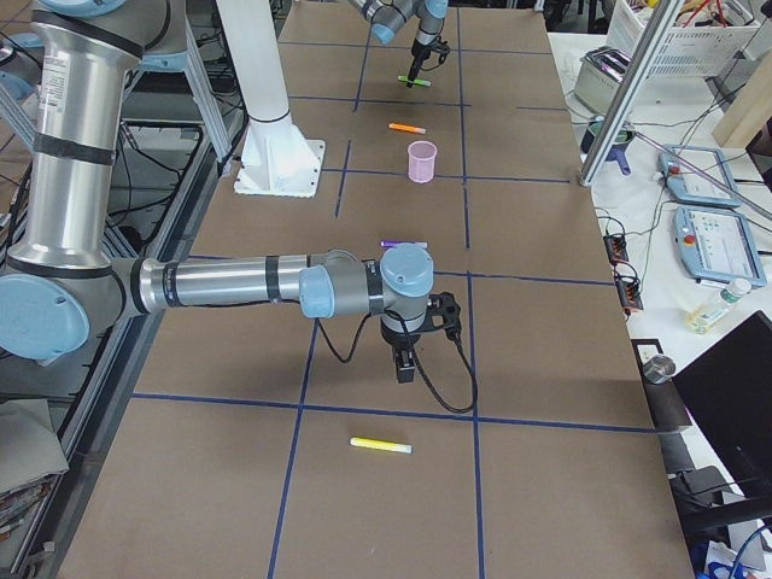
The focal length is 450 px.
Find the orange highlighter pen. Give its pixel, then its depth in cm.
(393, 126), 161.2 cm
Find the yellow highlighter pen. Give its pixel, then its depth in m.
(362, 443), 0.970 m
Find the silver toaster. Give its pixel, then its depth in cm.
(601, 70), 177.0 cm
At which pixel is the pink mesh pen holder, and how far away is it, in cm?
(421, 163), 141.7 cm
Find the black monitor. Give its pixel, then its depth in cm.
(725, 392), 86.0 cm
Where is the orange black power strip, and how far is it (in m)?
(629, 288), 1.294 m
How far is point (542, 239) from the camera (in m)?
1.31
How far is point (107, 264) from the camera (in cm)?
61.4
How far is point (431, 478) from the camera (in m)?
0.94
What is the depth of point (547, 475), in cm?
93.9
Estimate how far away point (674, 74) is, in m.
1.97
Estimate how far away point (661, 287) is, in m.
1.34
